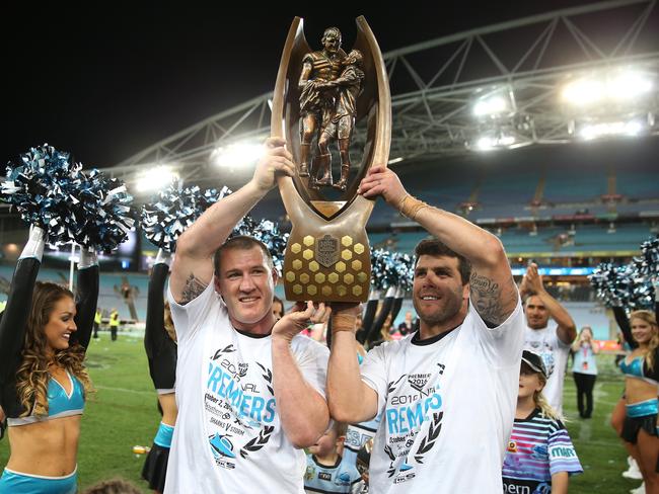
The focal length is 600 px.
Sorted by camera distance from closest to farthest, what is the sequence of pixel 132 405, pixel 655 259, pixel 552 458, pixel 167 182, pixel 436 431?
pixel 436 431 < pixel 552 458 < pixel 167 182 < pixel 655 259 < pixel 132 405

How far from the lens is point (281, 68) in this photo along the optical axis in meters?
2.19

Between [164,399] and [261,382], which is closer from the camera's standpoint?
[261,382]

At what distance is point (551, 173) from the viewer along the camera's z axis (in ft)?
87.1

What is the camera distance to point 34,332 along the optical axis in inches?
116

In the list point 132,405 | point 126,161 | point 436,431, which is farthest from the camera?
point 126,161

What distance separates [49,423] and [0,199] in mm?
1156

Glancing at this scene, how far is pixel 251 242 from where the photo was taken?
7.27 ft

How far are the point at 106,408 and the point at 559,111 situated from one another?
13.7 m

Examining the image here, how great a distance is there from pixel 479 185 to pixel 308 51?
25694 mm

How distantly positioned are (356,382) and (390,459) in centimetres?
32

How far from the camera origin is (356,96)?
7.25ft

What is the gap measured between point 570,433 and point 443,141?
12.5m

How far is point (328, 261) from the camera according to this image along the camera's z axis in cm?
194

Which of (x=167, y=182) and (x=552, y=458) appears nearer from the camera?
(x=552, y=458)

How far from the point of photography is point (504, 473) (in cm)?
279

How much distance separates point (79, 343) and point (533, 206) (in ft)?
79.0

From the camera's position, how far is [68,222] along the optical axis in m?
2.73

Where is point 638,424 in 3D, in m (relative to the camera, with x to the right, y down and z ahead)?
(2.56, 1.48, 4.97)

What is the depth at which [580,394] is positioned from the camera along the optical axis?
9352mm

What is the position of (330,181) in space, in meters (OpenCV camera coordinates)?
(0.00, -0.24, 2.18)

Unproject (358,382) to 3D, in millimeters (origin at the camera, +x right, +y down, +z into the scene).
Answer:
(92, 431, 1908)

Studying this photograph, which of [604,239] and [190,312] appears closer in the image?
[190,312]
